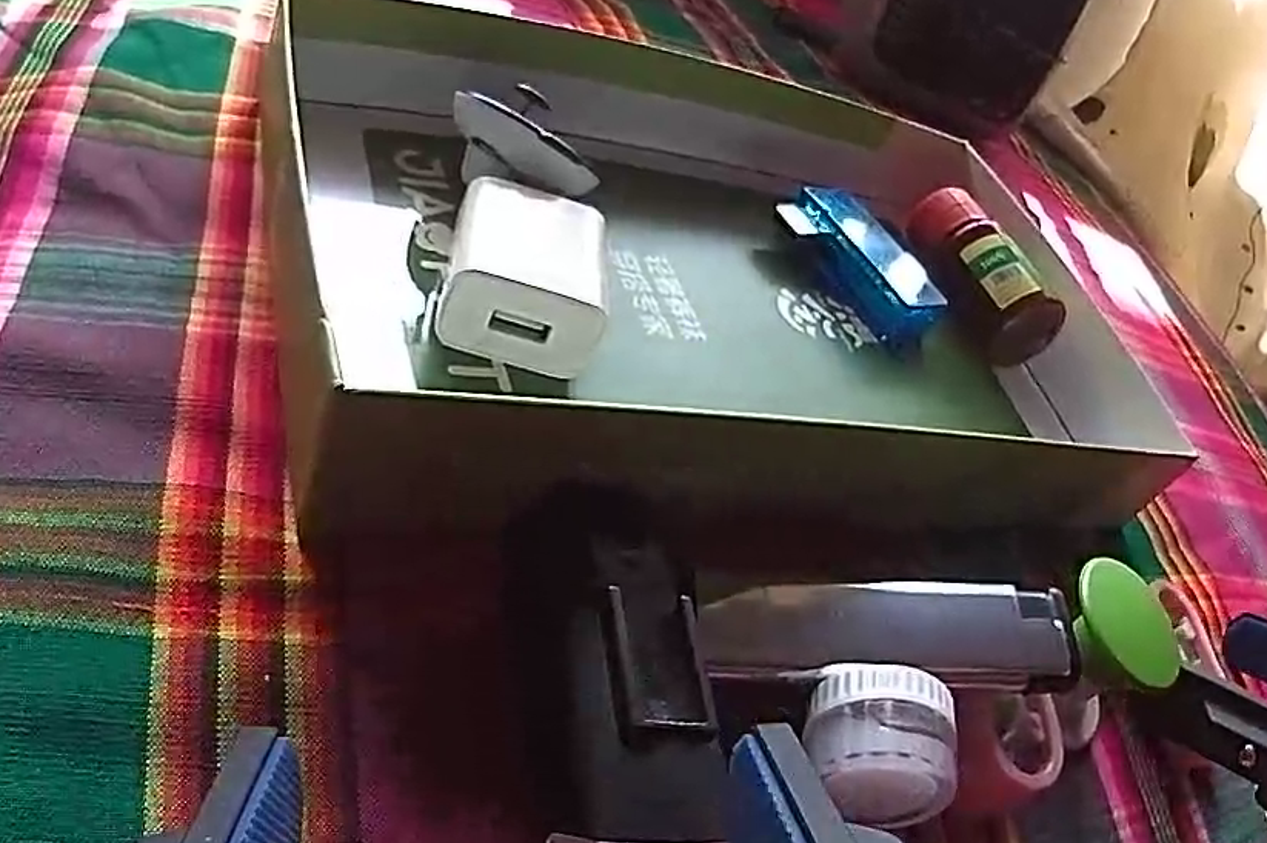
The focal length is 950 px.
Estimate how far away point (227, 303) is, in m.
0.19
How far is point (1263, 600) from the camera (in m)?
0.26
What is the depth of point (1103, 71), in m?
0.54
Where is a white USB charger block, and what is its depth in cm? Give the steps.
Pixel: (524, 286)
Opposite edges: (450, 259), (604, 297)
Apparent size = √((604 − 450)² + (297 − 259)²) = 159 px
Real size ≈ 3.2 cm
Depth = focal length × real size / apparent size = 950 × 3.2 / 159 = 19.1 cm
